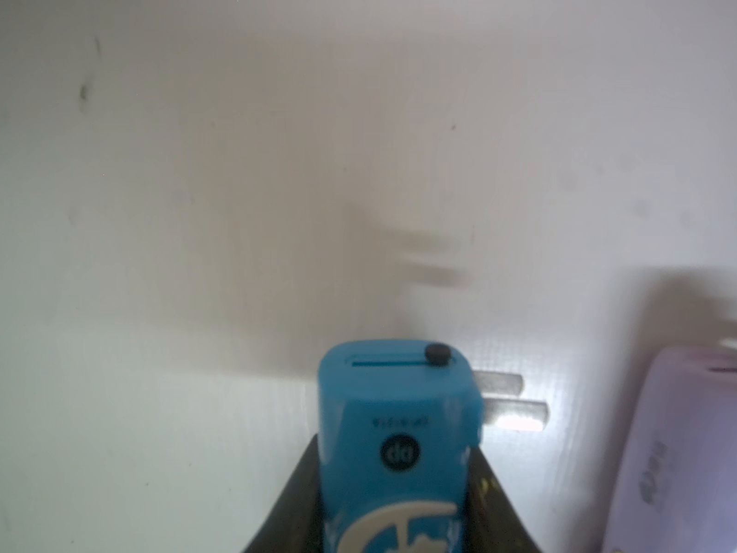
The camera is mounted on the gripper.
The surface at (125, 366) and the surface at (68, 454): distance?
4.8 cm
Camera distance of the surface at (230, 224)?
10.3 cm
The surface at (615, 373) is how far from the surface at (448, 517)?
7.5 cm
